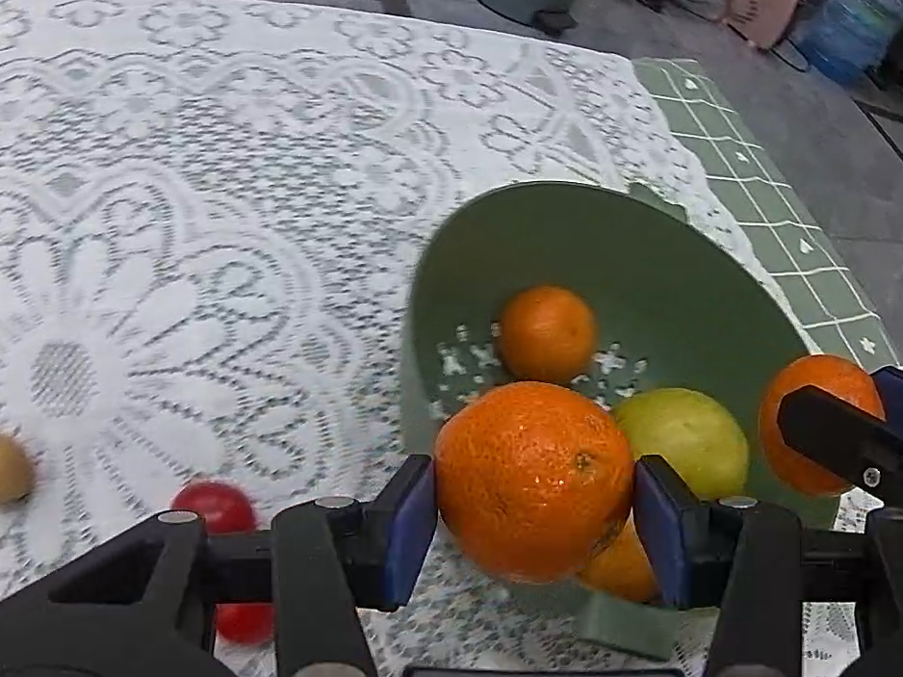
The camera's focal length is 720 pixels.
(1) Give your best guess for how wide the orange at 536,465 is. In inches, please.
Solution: approx. 1.6 in
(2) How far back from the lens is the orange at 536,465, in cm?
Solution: approx. 13.7 cm
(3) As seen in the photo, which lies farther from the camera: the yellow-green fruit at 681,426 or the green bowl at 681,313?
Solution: the green bowl
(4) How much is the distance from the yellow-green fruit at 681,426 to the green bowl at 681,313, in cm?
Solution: approx. 8.0 cm
